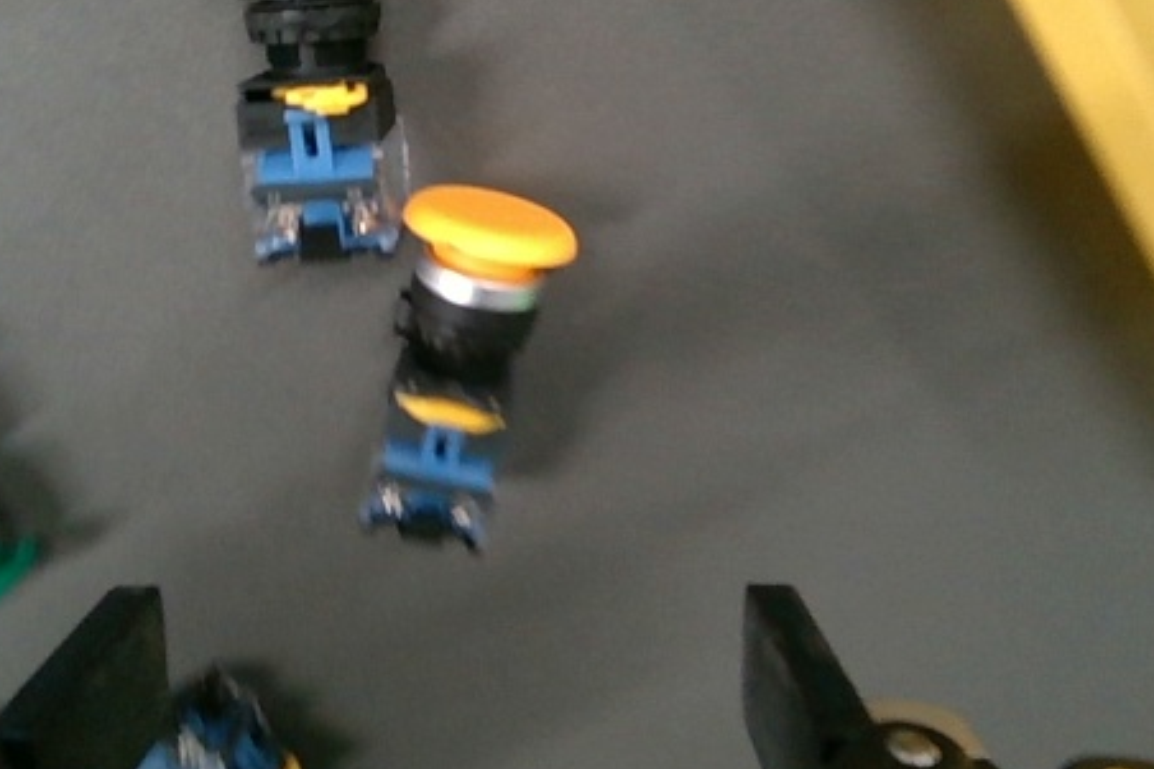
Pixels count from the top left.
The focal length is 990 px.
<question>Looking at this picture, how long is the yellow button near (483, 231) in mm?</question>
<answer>38 mm</answer>
